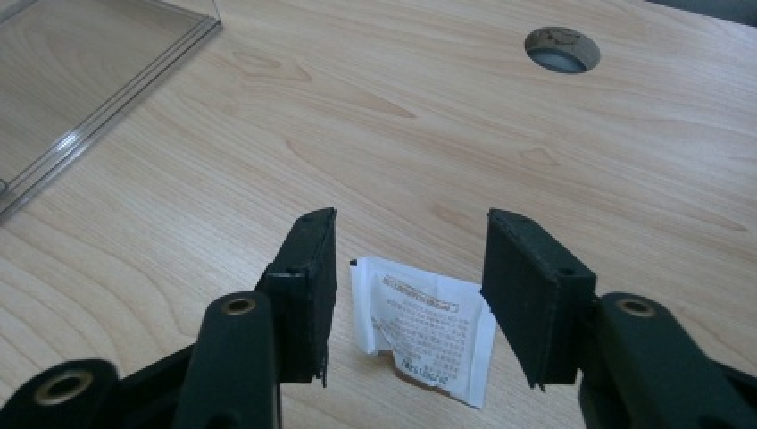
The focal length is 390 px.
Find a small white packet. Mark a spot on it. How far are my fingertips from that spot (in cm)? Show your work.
Where the fingertips would meet: pixel (408, 236), depth ≈ 11.2 cm
Small white packet: pixel (424, 317), depth ≈ 16.3 cm
Ahead = object depth - fingertip depth = 16.3 - 11.2 = 5.1 cm
Right of the fingertips ≈ 1.1 cm
Down from the fingertips ≈ 3.7 cm
Straight-line distance = sqrt(ahead^2 + right^2 + down^2) = sqrt(5.1^2 + 1.1^2 + 3.7^2) = 6.4 cm
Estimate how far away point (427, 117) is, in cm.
22.8
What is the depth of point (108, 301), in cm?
17.3
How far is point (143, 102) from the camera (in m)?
0.236
